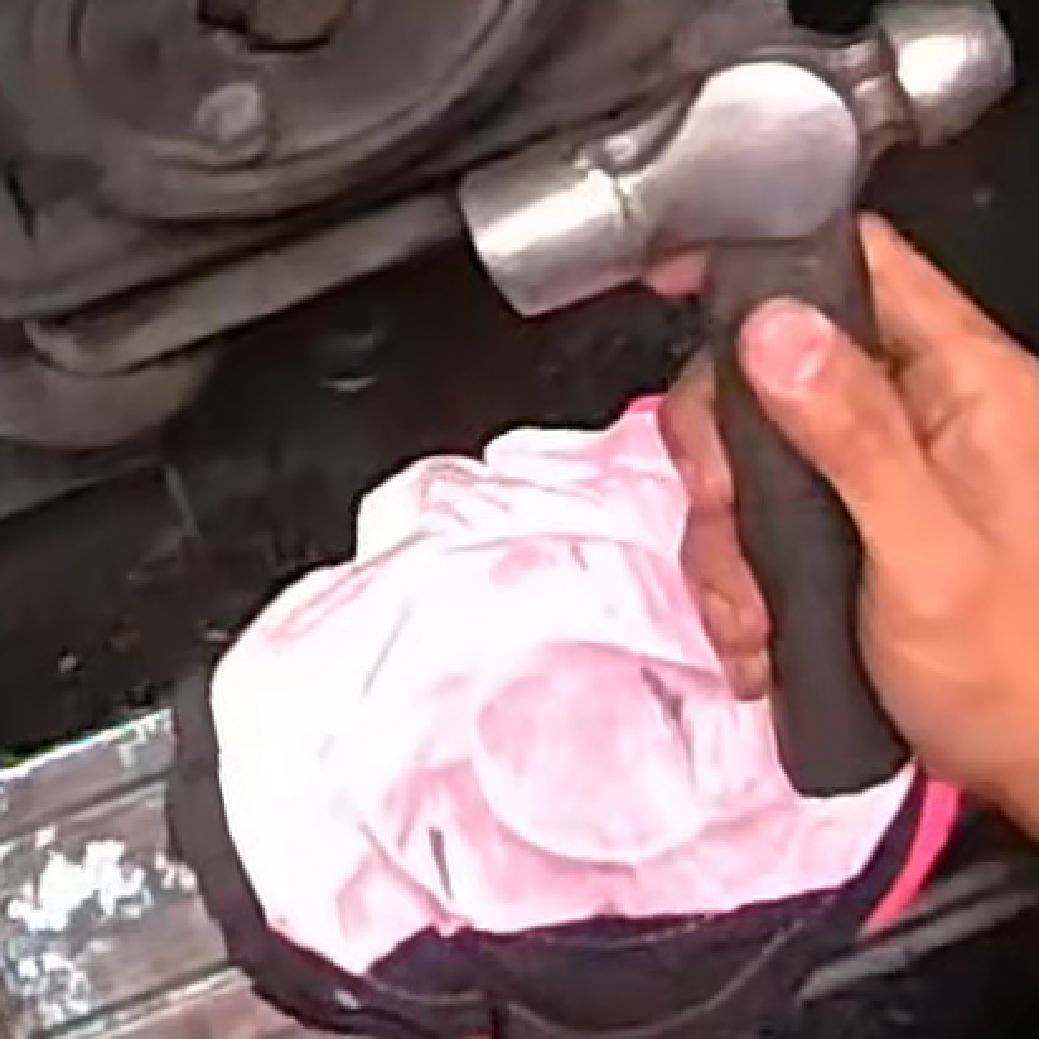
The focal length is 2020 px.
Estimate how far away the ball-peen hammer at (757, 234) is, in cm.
43.3
